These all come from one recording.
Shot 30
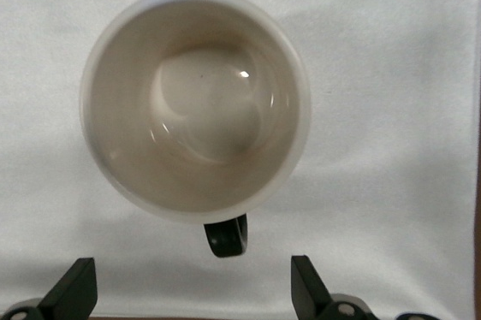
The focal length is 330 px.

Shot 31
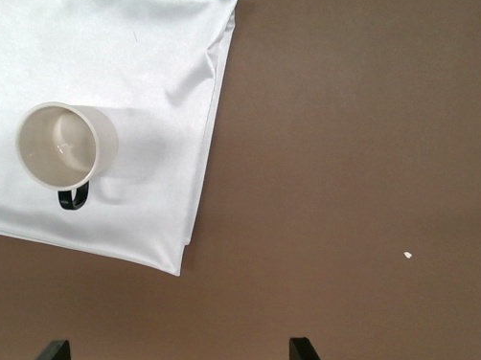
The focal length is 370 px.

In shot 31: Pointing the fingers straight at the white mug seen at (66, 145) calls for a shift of one hundred sixty-seven millimetres left and one hundred six millimetres up.
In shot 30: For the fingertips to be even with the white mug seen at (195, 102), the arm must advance sixty-one millimetres.
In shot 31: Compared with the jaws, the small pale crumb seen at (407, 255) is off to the right.
